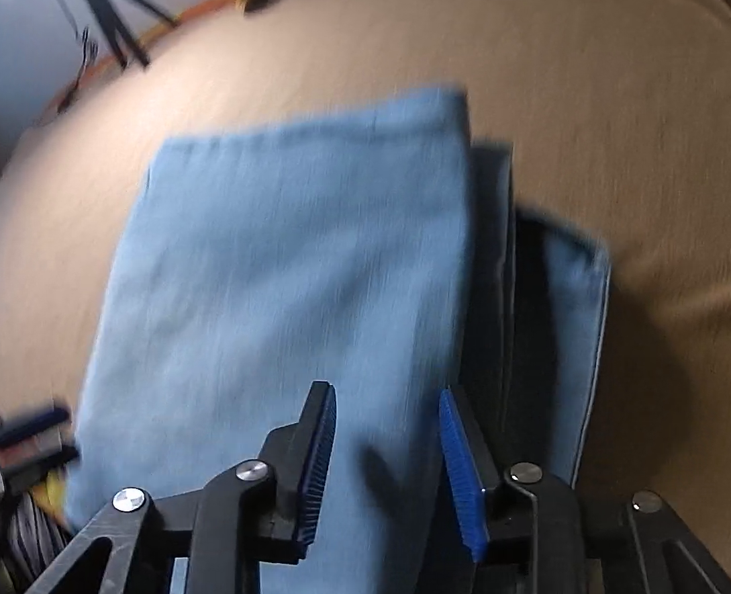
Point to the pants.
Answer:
(276, 290)

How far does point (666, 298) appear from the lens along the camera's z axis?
191 millimetres

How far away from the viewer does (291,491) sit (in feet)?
0.244

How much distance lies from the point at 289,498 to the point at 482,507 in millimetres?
37

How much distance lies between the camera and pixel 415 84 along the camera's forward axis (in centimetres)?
29.9

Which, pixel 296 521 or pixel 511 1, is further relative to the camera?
pixel 511 1

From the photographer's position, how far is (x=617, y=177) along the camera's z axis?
0.224 metres

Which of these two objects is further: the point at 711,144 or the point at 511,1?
the point at 511,1

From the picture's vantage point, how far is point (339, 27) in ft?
1.173

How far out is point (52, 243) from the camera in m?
0.380

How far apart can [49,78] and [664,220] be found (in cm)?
102.4

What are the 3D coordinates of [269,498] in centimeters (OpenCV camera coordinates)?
(-1.9, 4.0, 7.5)

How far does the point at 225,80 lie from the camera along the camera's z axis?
1.232 ft

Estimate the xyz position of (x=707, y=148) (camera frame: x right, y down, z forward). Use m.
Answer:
(0.247, -0.104, 0.211)

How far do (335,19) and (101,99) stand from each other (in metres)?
0.392

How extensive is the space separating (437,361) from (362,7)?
1.308 feet

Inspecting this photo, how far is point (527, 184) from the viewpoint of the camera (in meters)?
0.237

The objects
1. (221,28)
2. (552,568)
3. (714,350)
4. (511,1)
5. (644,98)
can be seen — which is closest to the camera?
(552,568)
